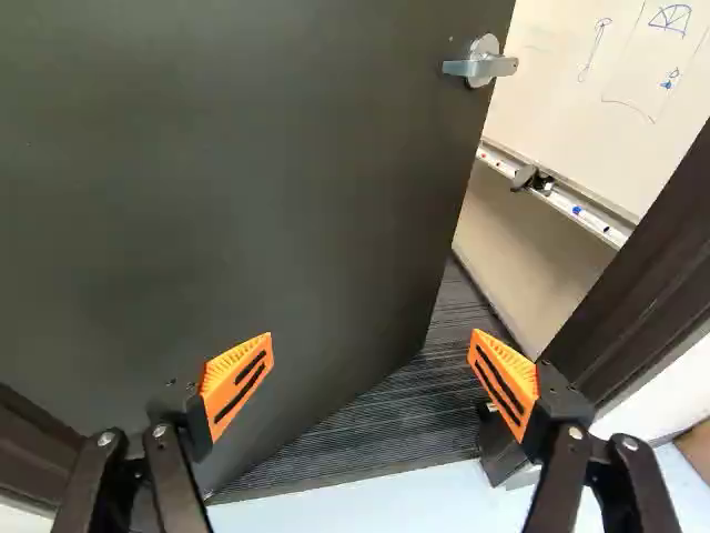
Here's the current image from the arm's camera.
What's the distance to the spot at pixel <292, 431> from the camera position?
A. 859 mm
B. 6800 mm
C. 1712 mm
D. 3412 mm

A.

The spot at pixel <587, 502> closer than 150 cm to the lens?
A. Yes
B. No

A.

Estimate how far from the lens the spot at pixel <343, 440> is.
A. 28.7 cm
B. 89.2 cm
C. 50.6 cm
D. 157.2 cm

B.

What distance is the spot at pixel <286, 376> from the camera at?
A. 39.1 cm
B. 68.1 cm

B.

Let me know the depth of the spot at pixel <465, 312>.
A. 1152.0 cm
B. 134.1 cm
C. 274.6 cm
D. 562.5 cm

B.

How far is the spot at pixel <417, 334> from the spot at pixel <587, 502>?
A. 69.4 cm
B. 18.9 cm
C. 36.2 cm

A.

